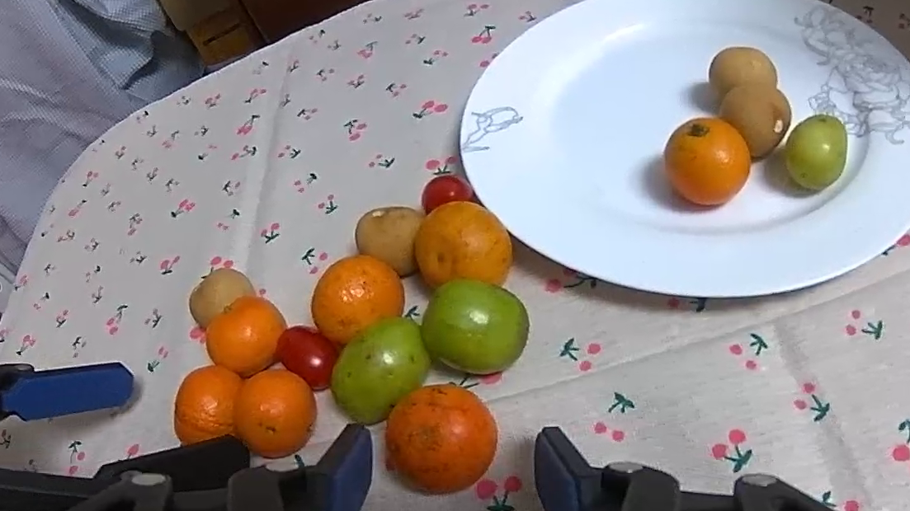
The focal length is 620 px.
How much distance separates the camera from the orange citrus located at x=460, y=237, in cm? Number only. 20.5
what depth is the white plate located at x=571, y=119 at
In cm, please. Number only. 25.5
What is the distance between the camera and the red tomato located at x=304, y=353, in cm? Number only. 21.2
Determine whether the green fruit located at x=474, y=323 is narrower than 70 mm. yes
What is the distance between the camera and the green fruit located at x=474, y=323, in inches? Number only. 7.3
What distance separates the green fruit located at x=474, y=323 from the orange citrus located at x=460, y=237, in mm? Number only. 34
